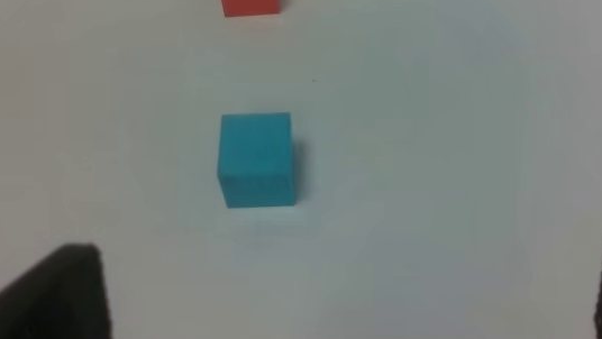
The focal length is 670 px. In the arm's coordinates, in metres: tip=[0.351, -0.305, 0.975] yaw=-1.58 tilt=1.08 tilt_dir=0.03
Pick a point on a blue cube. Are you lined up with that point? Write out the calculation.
Blue cube: pixel (256, 157)
Spot straight below the gripper: below the picture
Error right in the picture ≈ -0.051 m
Error up in the picture ≈ 0.158 m
Picture right, in the arm's axes = (cos(yaw), sin(yaw)) = (cos(-1.58), sin(-1.58)) = (-0.009, -1.000)
Picture up, in the arm's axes = (-sin(yaw), cos(yaw)) = (1.000, -0.009)
Move = error right × picture right + error up × picture up = -0.051 × (-0.009, -1.000) + 0.158 × (1.000, -0.009) = (0.158, 0.050) m
Target = tip + move = (0.351, -0.305) + (0.158, 0.050) = (0.509, -0.255) m
Distance to move = √(0.158² + 0.050²) = 0.166 m
Lined up (within 0.02 m)? 0.166 ≥ 0.02, so no
